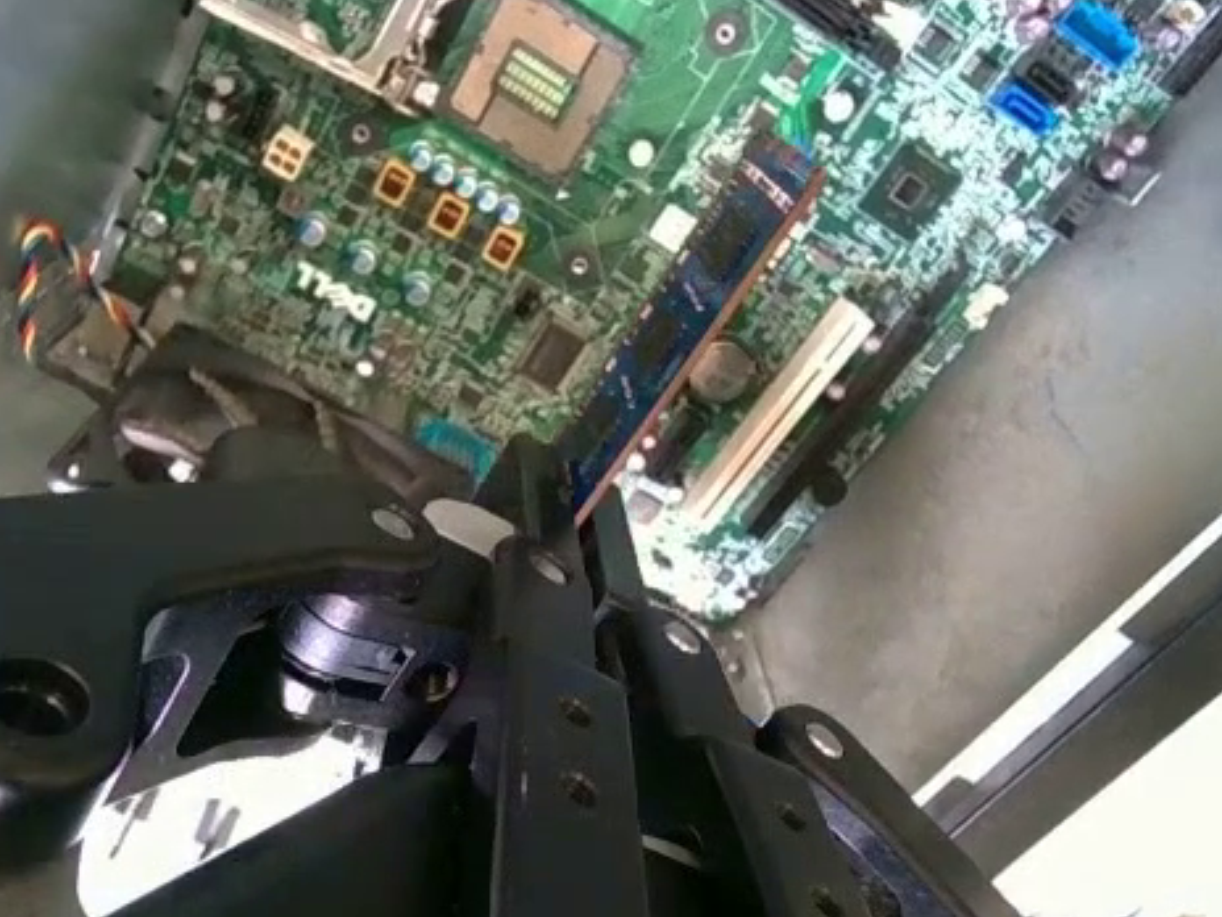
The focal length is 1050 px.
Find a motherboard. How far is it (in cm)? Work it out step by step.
Pixel: (654, 191)
Edges: (111, 266), (1031, 266)
Size in pixels = 1031 - 111 = 920 px
Physical size: about 28.4 cm
Depth = focal length * physical size / size in pixels = 1050 * 28.4 / 920 = 32.4 cm
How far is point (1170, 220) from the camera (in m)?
0.277
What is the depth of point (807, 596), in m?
0.355
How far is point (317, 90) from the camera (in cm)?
29.7
